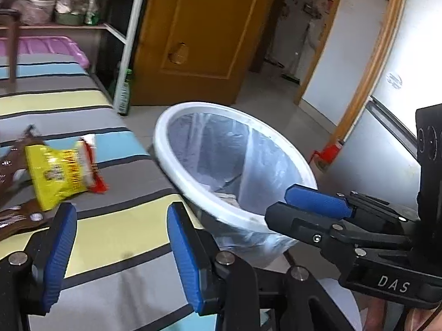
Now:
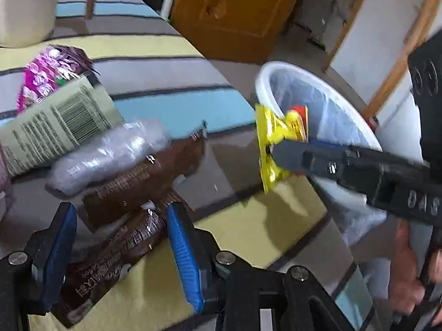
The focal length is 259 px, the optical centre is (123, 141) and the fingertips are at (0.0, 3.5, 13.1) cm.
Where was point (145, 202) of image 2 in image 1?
[7, 207]
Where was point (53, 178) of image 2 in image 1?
out of view
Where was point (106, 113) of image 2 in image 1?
out of view
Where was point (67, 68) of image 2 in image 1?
out of view
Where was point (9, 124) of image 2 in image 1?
out of view
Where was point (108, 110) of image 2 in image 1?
out of view
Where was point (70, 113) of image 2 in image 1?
out of view
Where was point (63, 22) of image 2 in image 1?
out of view
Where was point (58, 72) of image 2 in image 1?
out of view
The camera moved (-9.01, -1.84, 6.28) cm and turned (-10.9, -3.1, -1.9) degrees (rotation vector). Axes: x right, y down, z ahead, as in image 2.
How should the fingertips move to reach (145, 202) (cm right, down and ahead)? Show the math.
Match in image 1: (7, 207)
Lens distortion: too large to triangulate
Depth ≈ 12.8 cm
Right of the camera = (x − centre x) × depth ÷ focal length = (145 − 123) × 12.8 ÷ 259 = 1.1 cm
Down from the camera = (y − centre y) × depth ÷ focal length = (202 − 141) × 12.8 ÷ 259 = 3.0 cm
Offset = (right, down, depth) − fingertips = (1.1, 3.0, 12.8) − (0.0, 3.5, 13.1) = (1.1, -0.5, -0.3) cm
Is that point where the fingertips would close? yes
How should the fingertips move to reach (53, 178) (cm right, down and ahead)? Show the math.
Match in image 1: out of view, so can't triangulate
Depth ≈ 12.1 cm
Right of the camera = (x − centre x) × depth ÷ focal length = (53 − 123) × 12.1 ÷ 259 = -3.3 cm
Down from the camera = (y − centre y) × depth ÷ focal length = (178 − 141) × 12.1 ÷ 259 = 1.7 cm
Offset = (right, down, depth) − fingertips = (-3.3, 1.7, 12.1) − (0.0, 3.5, 13.1) = (-3.3, -1.8, -1.0) cm
Is that point where the fingertips would close? no
